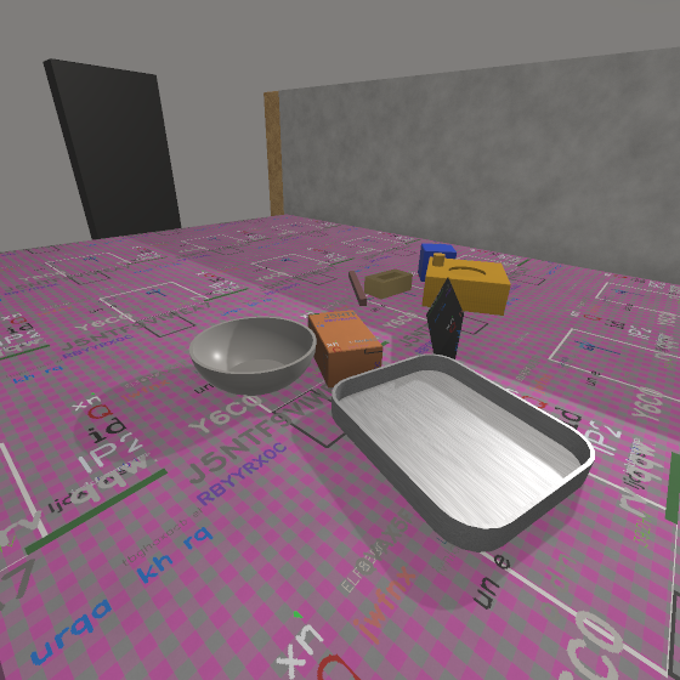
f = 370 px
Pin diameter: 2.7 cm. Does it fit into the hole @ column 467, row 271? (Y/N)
Y.
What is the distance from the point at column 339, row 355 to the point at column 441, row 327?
Approximately 14.6 cm.
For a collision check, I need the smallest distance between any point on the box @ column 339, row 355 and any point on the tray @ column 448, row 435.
Approximately 0.5 cm.
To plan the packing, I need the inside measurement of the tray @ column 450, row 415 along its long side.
Approximately 15.7 cm.
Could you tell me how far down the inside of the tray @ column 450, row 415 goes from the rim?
Approximately 1.7 cm.
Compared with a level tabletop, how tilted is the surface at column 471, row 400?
Approximately 0 degrees.
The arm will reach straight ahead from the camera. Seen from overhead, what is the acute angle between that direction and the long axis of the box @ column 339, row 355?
Approximately 17 degrees.
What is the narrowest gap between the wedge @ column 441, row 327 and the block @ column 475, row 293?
Approximately 2.7 cm.
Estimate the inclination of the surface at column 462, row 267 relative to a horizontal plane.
Approximately 5 degrees.
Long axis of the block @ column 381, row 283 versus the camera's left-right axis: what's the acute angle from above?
Approximately 41 degrees.
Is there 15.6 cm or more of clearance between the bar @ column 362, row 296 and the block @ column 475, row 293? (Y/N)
N.
